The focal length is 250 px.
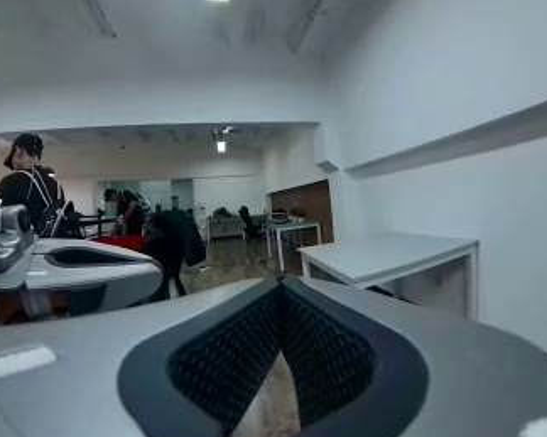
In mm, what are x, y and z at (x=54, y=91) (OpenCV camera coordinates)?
(-2844, -1433, 2416)

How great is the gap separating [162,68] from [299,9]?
186.3cm

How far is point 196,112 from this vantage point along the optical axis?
2823mm

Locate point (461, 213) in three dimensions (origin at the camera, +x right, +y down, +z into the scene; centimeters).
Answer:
(137.6, 2.4, 163.0)

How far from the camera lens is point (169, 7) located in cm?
215.9

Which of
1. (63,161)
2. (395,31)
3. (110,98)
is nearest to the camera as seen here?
(395,31)

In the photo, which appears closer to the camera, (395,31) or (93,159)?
(395,31)

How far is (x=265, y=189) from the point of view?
612.9cm

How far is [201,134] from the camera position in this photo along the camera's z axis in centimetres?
529.2

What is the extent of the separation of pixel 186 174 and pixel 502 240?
18.188 ft

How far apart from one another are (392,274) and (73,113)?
367.7cm

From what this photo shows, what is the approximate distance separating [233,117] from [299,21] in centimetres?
148.6

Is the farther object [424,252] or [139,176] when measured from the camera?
[139,176]

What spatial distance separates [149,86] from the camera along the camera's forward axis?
267.8 cm

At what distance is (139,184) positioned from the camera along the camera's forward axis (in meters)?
5.457

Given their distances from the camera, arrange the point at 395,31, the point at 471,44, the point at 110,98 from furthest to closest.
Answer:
the point at 110,98
the point at 395,31
the point at 471,44

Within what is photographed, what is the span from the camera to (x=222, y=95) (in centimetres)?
285.7

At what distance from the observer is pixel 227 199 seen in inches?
237.51

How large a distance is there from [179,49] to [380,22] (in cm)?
246.4

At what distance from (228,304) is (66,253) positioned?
17.7 centimetres

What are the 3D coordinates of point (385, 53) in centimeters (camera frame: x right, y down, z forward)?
(102.6, -145.0, 183.9)

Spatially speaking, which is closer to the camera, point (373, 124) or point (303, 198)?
point (373, 124)

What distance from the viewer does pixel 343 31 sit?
95.29 inches
